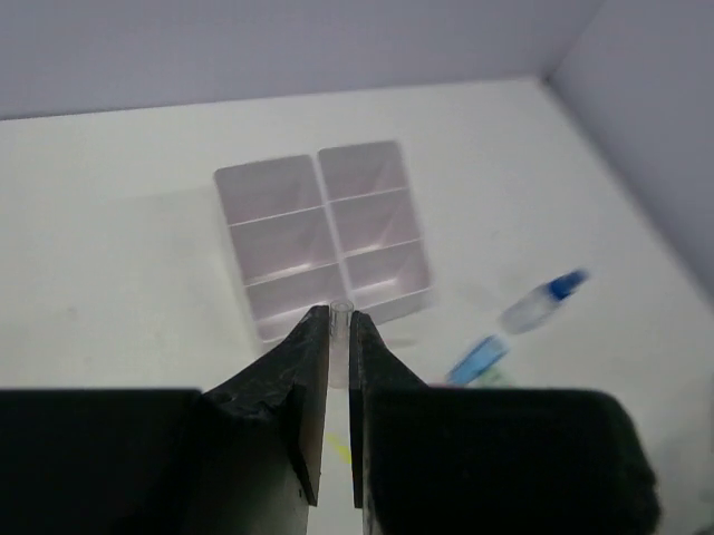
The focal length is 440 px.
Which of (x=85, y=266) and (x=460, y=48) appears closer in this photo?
(x=85, y=266)

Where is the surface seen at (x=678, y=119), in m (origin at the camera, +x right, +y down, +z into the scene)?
(0.489, -0.231, 0.658)

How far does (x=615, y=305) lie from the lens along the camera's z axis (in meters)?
0.591

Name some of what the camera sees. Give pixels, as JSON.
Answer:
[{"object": "small clear tube", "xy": [340, 326]}, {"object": "blue-capped clear bottle", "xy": [543, 302]}]

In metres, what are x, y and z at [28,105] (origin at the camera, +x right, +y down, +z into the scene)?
(-0.376, -0.191, 0.496)

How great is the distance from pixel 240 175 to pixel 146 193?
0.575ft

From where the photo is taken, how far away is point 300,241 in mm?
443

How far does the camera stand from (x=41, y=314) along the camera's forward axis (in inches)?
16.31

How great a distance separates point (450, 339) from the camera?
0.507 metres

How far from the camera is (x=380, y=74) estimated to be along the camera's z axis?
663mm

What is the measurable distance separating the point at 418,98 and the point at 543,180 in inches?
9.26

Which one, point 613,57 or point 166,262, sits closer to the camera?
point 166,262

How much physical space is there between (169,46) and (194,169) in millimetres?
141

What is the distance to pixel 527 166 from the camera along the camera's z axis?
684mm

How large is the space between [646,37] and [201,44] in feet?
2.162

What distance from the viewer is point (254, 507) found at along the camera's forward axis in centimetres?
5.2

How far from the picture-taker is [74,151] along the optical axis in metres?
0.505

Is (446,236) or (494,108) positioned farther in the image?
(494,108)
